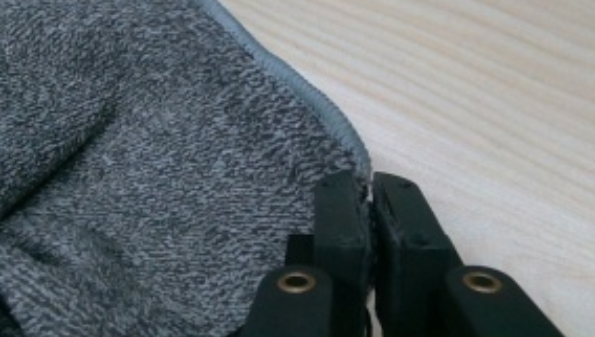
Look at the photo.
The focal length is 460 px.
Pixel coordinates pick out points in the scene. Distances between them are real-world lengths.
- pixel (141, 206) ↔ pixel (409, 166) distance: 0.102 meters.
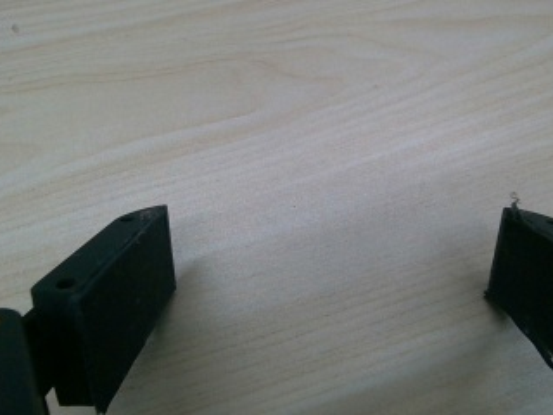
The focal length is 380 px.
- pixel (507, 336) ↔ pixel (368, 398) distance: 0.039 meters.
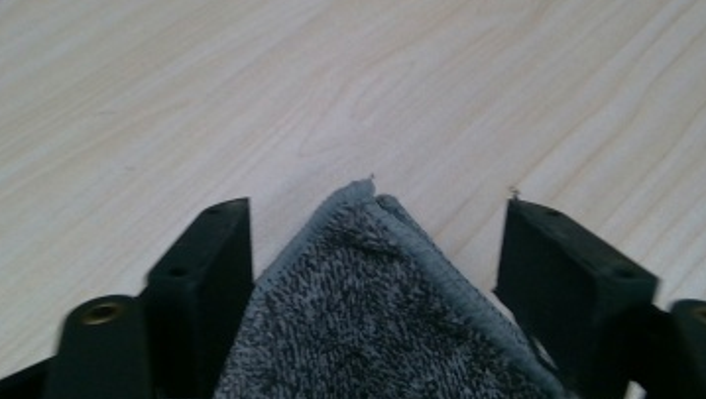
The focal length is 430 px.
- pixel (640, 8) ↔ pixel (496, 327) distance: 0.163 meters.
